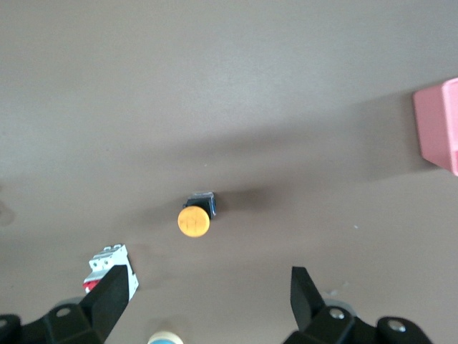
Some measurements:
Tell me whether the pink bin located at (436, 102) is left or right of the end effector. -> right
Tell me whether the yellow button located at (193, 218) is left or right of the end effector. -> left
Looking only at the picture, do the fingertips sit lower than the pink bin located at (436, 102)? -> yes
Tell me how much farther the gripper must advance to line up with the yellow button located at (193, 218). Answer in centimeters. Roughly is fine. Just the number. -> 17
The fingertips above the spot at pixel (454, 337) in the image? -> yes
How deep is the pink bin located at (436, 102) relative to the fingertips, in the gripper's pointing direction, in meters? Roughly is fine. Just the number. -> 0.16
